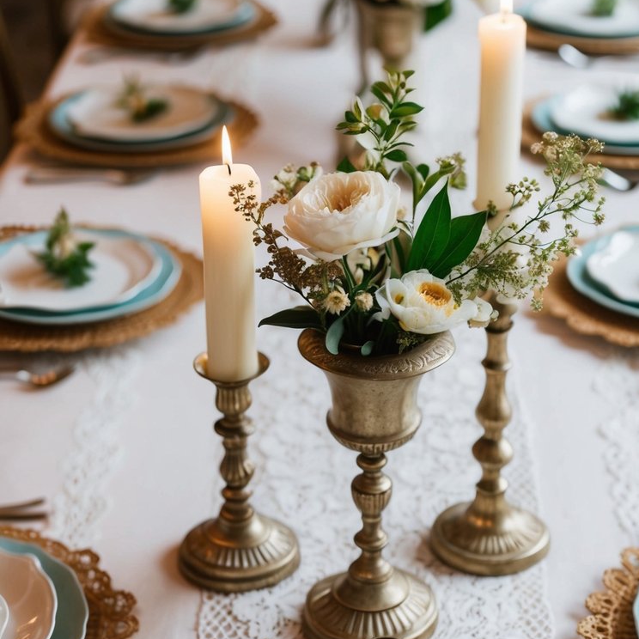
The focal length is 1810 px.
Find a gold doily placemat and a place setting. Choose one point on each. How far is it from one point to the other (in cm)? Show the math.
Gold doily placemat: at (132, 161), depth ~ 233.2 cm
Place setting: at (132, 125), depth ~ 241.7 cm
Difference in the image plane ~ 5.5 cm
Depth difference = 241.7 - 233.2 = 8.5 cm
Distance = sqrt(difference in the image plane**2 + depth difference**2) = sqrt(5.5**2 + 8.5**2) = 10.1 cm
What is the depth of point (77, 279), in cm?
200.6
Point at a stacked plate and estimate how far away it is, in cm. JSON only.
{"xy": [132, 136], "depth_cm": 237.0}
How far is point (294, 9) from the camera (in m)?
2.95
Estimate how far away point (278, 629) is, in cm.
162.9
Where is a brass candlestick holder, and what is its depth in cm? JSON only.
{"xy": [490, 508], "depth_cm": 170.2}
